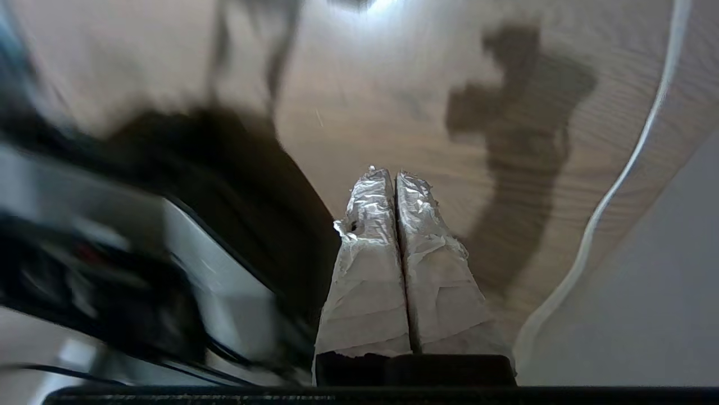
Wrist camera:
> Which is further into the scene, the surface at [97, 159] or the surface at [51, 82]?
The surface at [51, 82]
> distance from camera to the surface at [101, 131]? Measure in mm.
647 mm
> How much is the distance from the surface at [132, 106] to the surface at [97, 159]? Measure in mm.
279 mm
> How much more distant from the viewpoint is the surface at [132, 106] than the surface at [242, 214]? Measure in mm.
163 mm
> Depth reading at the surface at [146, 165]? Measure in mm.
399 mm
